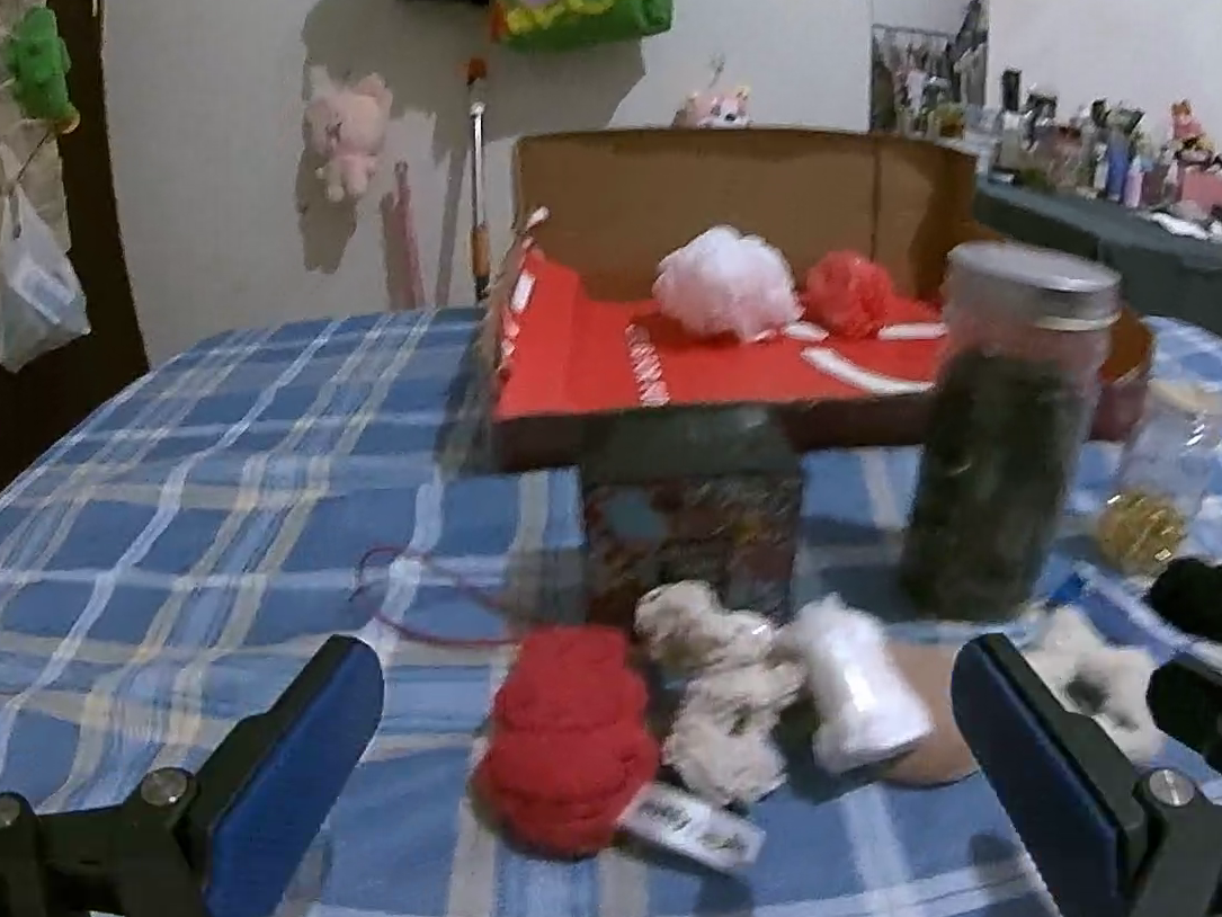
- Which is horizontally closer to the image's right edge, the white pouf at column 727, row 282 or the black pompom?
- The black pompom
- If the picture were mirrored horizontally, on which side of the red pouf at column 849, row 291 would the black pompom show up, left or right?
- Left
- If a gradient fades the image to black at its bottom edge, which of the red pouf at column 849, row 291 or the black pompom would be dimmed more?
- The black pompom
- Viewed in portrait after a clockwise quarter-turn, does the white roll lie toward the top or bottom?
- Bottom
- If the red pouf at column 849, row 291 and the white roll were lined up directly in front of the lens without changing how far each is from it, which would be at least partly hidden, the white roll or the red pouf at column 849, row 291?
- The red pouf
